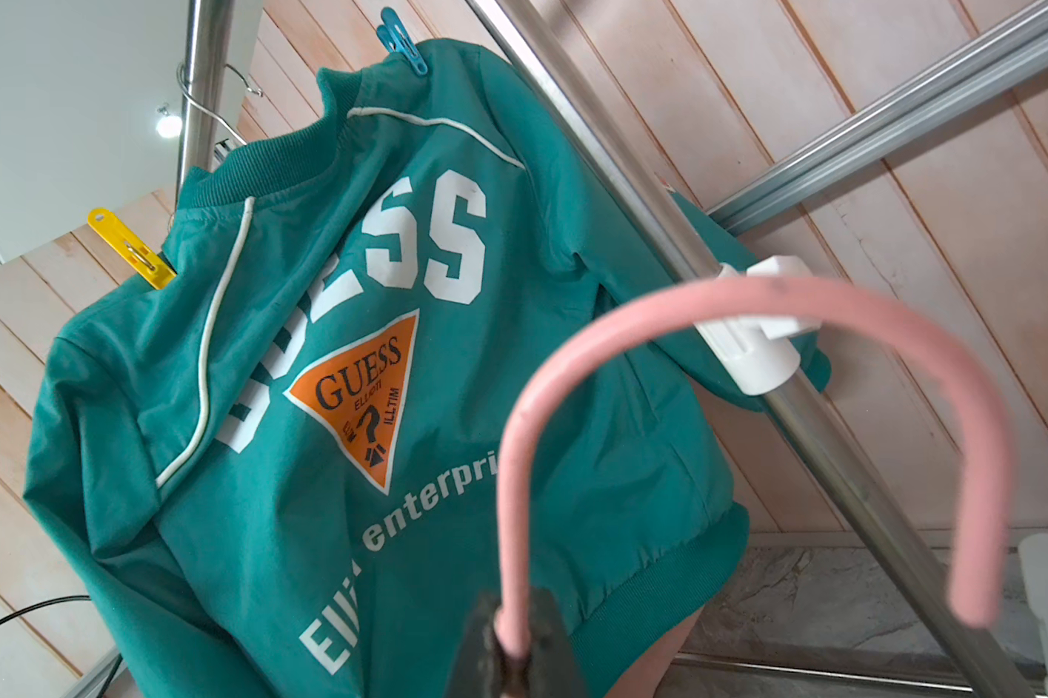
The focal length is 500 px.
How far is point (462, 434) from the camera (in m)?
0.317
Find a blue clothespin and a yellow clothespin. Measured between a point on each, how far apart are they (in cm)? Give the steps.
Blue clothespin: pixel (392, 32), depth ≈ 34.3 cm
Yellow clothespin: pixel (164, 275), depth ≈ 26.9 cm
Difference in the image plane ≈ 19.6 cm
Depth difference = 34.3 - 26.9 = 7.4 cm
Total distance = √(difference in the image plane² + depth difference²) = √(19.6² + 7.4²) = 21.0 cm
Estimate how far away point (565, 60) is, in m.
0.199
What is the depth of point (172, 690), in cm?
23.2
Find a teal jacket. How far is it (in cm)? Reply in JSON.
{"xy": [411, 241], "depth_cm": 30.3}
